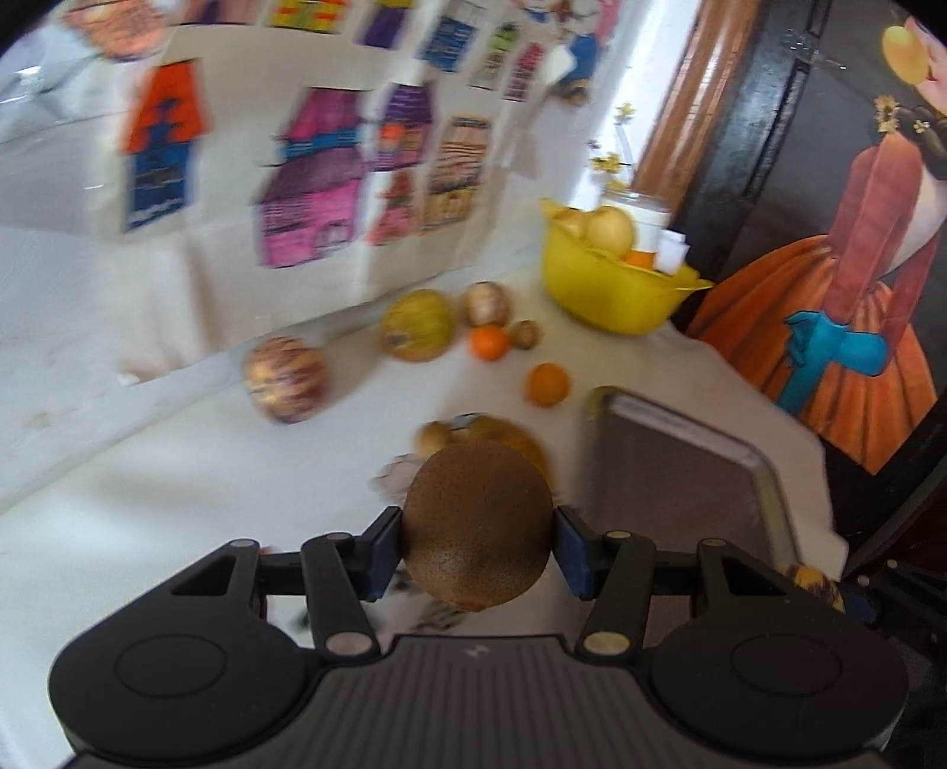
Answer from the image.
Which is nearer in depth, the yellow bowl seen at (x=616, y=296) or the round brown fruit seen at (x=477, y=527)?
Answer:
the round brown fruit
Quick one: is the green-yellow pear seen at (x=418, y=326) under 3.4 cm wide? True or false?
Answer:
false
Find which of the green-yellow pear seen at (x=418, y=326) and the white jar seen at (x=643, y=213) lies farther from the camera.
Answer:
the white jar
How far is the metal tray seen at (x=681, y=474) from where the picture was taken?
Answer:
about 33.4 cm
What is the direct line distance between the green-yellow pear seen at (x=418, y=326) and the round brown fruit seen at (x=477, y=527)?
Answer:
about 20.6 cm
